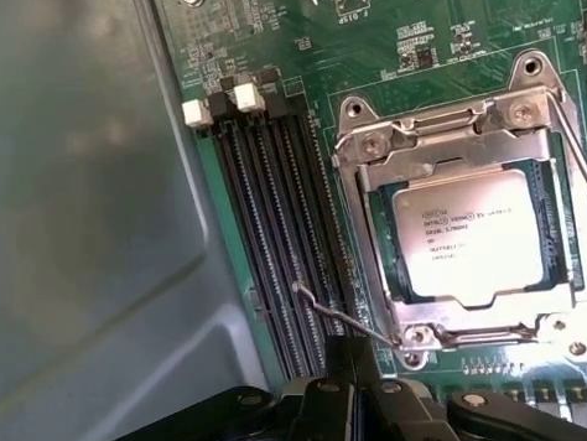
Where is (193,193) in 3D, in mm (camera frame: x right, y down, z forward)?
(-38, -10, 186)

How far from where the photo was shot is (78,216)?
0.135 meters

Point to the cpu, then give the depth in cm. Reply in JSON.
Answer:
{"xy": [468, 232], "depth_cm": 15.5}

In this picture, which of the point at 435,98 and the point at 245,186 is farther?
the point at 245,186

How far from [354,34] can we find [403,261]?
0.078m

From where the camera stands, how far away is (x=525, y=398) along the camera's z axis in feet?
0.564

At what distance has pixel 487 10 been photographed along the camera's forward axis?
14.1 centimetres

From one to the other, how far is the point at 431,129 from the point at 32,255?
11.6 cm

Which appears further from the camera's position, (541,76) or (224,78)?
(224,78)

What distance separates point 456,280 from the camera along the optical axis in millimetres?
161

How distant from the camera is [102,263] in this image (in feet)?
0.459

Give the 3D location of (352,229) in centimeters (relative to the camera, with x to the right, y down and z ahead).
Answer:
(2.1, 0.3, 17.4)

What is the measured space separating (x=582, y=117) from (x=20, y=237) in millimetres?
156

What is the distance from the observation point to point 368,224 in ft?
0.557

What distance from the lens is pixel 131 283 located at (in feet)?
0.491

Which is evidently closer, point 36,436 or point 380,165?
point 36,436

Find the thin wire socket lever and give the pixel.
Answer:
(346,320)

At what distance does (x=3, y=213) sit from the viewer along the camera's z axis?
0.376 ft

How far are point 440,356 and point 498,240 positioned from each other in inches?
2.05

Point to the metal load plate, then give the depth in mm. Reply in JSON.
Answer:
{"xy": [375, 151], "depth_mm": 158}
